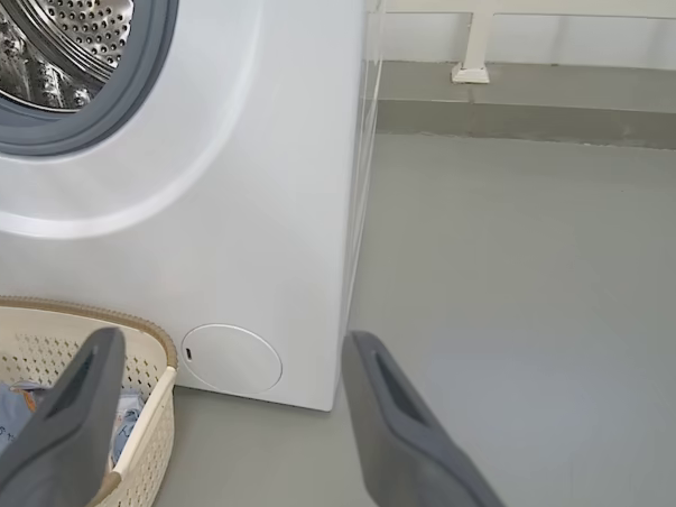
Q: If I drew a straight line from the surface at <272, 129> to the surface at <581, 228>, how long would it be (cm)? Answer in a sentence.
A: The straight-line distance between the surface at <272, 129> and the surface at <581, 228> is 66.1cm.
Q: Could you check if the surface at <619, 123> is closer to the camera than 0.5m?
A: nope
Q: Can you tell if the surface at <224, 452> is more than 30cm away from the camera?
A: yep
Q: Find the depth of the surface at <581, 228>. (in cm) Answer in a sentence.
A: Seen from the camera, the surface at <581, 228> lies at a depth of 91.1cm.
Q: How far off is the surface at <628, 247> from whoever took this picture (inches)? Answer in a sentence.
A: Measured from the camera, the surface at <628, 247> is 34.6in away.
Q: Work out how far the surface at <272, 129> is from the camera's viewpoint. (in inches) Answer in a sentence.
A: The camera sees the surface at <272, 129> at a depth of 15.2in.
